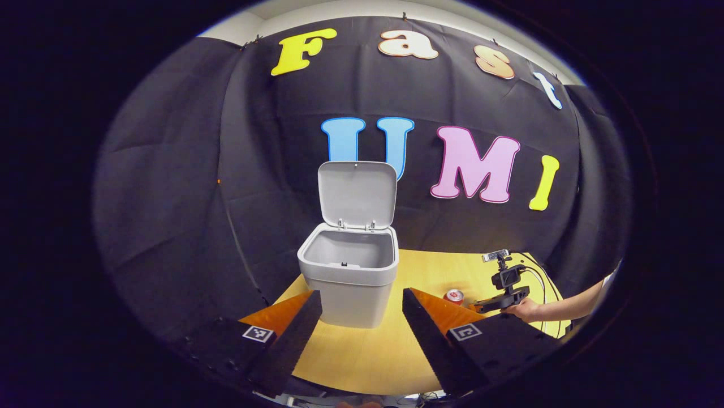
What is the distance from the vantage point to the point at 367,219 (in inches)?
18.79

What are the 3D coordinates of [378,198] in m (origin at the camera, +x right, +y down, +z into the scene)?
(0.037, -0.031, 0.444)

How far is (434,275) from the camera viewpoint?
655mm

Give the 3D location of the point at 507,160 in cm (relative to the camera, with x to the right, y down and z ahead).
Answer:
(56.4, -21.5, 52.0)

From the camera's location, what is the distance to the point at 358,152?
0.62 m

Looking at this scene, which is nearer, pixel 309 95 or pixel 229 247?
pixel 309 95

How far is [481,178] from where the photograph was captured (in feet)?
1.91

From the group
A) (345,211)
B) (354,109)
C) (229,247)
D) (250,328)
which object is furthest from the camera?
(229,247)

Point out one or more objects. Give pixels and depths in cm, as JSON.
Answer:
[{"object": "grey bin", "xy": [350, 277], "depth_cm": 32.7}]

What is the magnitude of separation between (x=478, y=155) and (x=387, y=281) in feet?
1.91

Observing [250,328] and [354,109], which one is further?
[354,109]

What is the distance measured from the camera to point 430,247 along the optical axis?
2.622 ft

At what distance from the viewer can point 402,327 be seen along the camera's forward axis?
0.42m

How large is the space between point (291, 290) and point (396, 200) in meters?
0.57

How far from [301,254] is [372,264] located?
247mm

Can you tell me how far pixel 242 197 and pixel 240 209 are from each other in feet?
0.20

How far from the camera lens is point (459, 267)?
688 mm

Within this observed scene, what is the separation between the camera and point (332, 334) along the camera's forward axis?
1.323 feet
